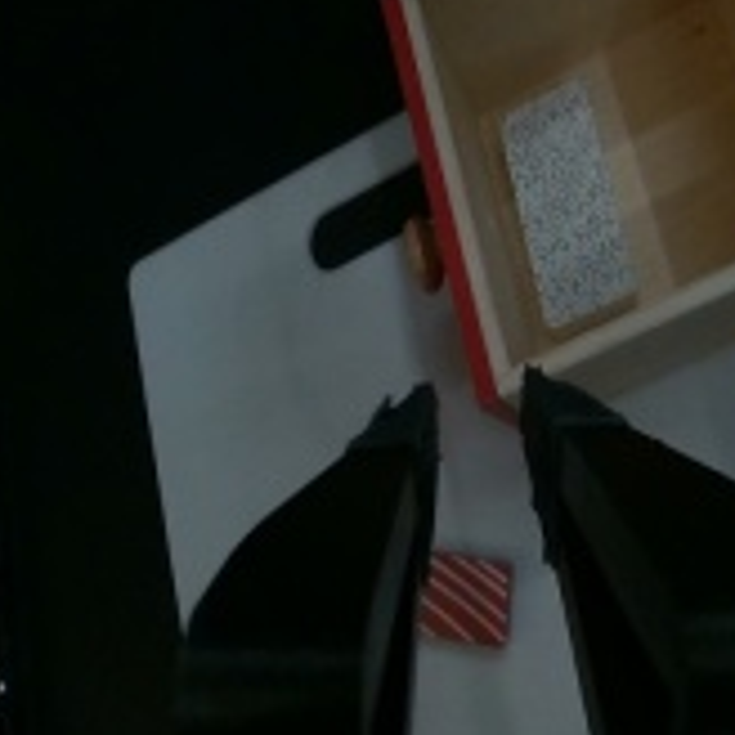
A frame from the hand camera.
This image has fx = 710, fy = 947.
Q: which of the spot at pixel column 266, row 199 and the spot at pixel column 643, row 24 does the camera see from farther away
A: The spot at pixel column 266, row 199
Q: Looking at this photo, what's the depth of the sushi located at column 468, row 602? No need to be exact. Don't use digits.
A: Twenty-eight centimetres
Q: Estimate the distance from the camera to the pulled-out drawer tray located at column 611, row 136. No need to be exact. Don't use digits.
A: Twenty-nine centimetres
